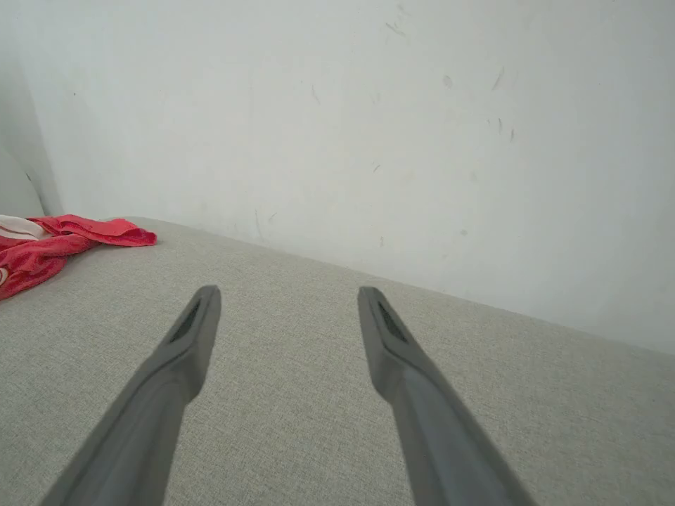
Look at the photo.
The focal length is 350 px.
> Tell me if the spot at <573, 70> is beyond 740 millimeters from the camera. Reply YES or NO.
NO
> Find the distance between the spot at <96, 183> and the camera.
approx. 894 millimeters
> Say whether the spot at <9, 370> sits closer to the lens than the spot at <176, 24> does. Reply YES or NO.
YES
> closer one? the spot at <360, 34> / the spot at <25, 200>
the spot at <360, 34>
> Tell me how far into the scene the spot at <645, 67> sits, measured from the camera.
approx. 435 millimeters
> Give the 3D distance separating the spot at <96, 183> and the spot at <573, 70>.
approx. 1046 millimeters
